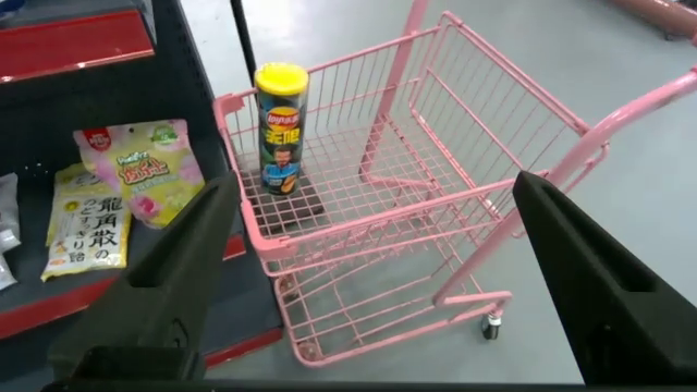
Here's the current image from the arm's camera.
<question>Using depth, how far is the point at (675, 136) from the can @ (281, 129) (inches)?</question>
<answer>76.0 inches</answer>
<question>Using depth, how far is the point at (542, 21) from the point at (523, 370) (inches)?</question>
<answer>91.8 inches</answer>
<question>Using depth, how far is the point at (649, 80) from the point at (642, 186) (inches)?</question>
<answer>40.8 inches</answer>
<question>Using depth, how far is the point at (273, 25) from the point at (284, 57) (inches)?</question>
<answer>12.6 inches</answer>
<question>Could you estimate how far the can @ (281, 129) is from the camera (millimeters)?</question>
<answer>490 millimeters</answer>
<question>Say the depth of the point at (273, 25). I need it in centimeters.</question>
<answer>215.8 centimeters</answer>
